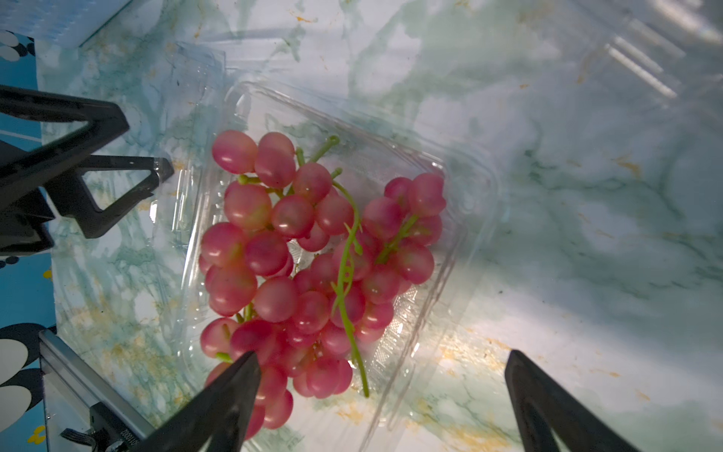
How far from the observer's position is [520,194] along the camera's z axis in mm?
121

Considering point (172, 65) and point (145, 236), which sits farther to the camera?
point (145, 236)

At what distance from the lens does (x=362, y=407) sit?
0.17 m

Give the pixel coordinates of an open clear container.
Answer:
[466, 202]

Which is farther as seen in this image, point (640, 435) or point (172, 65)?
point (172, 65)

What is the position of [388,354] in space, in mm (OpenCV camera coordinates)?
(8, 76, 155)

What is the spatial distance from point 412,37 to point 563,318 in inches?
5.98

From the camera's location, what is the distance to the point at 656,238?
103 millimetres

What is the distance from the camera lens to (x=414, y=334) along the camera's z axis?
147 mm

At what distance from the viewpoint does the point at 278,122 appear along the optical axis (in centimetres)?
17.6

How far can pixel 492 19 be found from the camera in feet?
0.39

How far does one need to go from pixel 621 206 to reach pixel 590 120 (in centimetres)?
3.7

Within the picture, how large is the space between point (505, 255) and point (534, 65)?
8.3 cm

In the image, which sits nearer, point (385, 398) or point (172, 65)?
point (385, 398)

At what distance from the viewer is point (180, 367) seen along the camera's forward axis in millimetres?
249

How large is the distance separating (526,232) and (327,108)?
0.430 ft

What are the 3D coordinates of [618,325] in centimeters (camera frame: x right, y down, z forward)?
(10.6, 4.3, 11.0)

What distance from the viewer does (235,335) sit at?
10.7 cm
